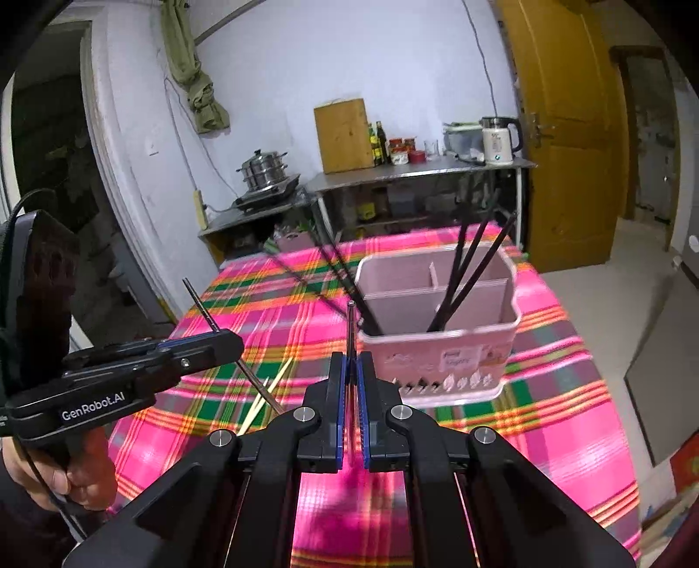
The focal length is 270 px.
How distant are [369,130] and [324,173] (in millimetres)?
396

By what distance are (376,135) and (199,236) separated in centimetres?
118.4

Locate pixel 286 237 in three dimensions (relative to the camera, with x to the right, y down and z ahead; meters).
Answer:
(-0.323, -0.295, 1.366)

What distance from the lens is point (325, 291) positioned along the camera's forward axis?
50.8 centimetres

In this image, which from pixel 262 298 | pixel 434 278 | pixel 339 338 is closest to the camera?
pixel 434 278

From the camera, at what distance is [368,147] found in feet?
4.577

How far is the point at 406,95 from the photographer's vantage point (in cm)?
124.1

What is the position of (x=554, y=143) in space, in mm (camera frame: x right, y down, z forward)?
(1091, -798, 934)

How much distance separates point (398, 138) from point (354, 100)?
350 millimetres

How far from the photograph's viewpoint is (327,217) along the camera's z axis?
52.00 inches

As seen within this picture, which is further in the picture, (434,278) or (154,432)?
(154,432)

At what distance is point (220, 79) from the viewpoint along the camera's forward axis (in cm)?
120.5

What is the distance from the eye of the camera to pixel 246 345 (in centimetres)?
43.0

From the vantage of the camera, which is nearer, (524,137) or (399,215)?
(524,137)

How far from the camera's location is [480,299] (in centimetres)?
24.0

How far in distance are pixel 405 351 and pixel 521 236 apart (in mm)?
1498

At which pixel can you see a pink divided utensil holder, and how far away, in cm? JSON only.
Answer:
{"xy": [441, 362], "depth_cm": 23.4}

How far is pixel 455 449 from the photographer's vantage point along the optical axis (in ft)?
0.212
